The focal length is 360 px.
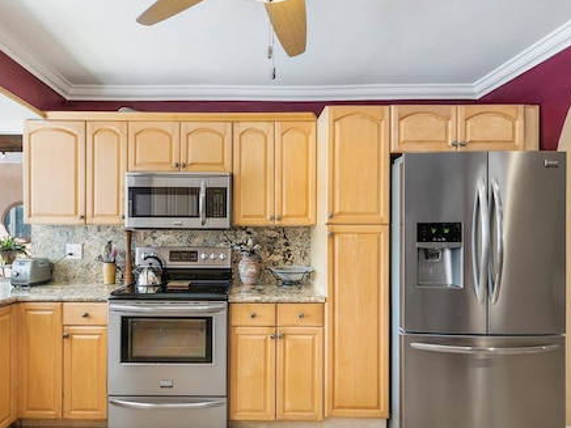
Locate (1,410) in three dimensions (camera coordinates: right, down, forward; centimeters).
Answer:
(-178, 123, 195)

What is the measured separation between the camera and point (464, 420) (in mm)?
2226

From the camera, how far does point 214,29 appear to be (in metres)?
2.26

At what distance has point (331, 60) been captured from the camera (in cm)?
274

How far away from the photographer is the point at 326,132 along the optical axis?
2.53 m

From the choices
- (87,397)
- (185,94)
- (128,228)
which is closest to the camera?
(87,397)

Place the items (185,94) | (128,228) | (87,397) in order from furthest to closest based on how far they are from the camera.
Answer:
1. (185,94)
2. (128,228)
3. (87,397)

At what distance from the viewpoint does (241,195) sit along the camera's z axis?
2739 millimetres

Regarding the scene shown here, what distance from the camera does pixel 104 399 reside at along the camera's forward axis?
218 centimetres

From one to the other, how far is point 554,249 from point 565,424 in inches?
42.0

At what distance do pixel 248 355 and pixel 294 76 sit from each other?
215 cm

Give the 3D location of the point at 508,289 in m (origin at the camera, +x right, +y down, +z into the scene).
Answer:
(1.30, 0.46, 2.28)

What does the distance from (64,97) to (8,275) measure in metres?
1.64

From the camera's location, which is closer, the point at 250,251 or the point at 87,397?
the point at 87,397

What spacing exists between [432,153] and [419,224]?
43cm

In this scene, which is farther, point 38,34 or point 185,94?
point 185,94

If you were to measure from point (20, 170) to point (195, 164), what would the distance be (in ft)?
6.09

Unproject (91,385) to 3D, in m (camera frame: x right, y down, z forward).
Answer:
(-1.31, 1.15, 2.17)

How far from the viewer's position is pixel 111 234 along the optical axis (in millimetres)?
2881

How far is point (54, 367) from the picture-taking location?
2.15 meters

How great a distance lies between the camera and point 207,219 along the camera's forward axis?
261 cm

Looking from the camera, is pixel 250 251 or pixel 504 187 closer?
pixel 504 187

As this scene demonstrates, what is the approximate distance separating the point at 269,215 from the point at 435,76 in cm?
175
